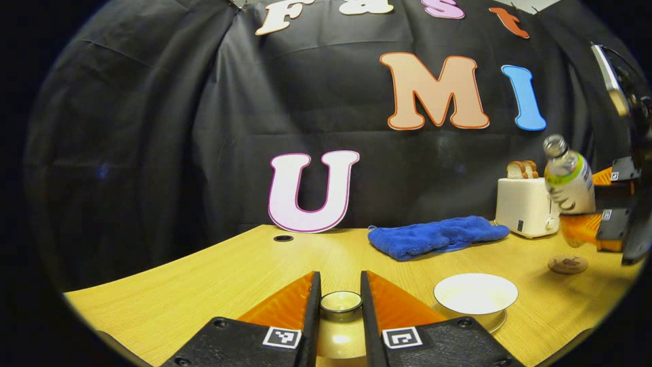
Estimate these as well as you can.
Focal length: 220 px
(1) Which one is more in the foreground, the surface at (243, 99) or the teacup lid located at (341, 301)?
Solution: For the surface at (243, 99) versus the teacup lid located at (341, 301), closer to the camera is the teacup lid located at (341, 301).
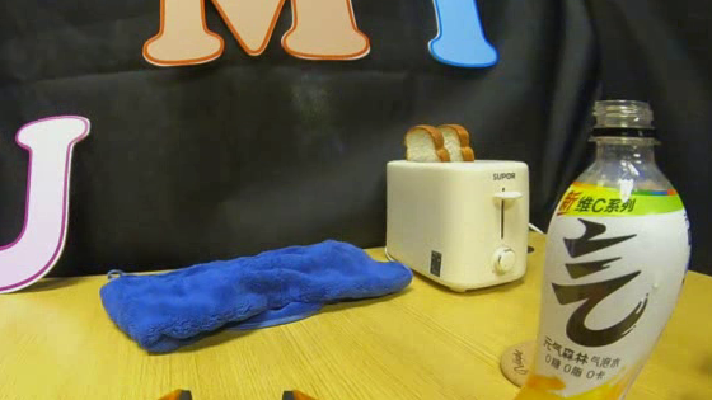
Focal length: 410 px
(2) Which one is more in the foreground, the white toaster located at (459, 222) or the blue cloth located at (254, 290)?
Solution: For the white toaster located at (459, 222) versus the blue cloth located at (254, 290), closer to the camera is the blue cloth.
